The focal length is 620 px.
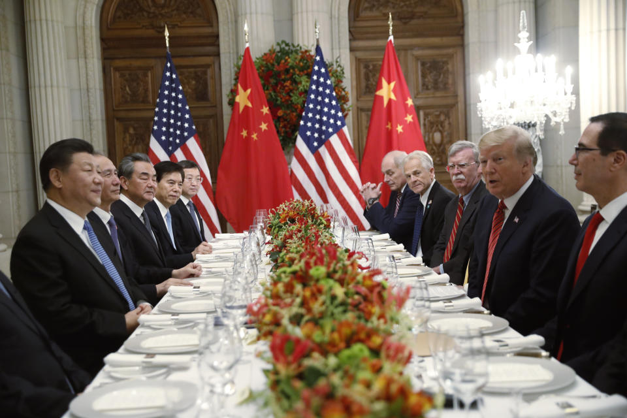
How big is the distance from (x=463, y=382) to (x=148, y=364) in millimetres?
1054

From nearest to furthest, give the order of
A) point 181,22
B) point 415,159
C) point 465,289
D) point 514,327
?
point 514,327, point 465,289, point 415,159, point 181,22

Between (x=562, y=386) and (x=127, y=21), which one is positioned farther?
(x=127, y=21)

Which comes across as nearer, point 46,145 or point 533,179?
point 533,179

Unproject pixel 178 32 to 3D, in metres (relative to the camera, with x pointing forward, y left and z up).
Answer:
(8.24, 1.80, 2.36)

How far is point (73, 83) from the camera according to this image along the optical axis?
8.11 meters

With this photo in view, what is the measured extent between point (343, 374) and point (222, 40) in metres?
7.48

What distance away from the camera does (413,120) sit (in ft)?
24.2

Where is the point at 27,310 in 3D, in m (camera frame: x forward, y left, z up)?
(2.38, 1.10, -0.39)

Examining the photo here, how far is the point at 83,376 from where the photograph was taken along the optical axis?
2.46 meters

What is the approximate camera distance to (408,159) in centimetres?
523

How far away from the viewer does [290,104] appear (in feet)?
24.8

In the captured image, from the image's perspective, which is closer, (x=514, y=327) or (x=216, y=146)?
(x=514, y=327)

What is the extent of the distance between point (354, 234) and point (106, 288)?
1.47 meters

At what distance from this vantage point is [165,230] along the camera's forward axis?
5.10m

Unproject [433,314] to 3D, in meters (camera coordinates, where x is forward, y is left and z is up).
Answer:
(2.48, -0.48, -0.43)

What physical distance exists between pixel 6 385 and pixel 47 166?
1.28 m

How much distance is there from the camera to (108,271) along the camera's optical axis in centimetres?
306

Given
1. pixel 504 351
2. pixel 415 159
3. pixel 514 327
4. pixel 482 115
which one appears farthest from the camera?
pixel 482 115

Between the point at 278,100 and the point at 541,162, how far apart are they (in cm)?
339

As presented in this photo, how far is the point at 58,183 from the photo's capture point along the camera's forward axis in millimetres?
2932

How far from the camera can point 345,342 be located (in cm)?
139

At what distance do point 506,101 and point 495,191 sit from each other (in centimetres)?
389
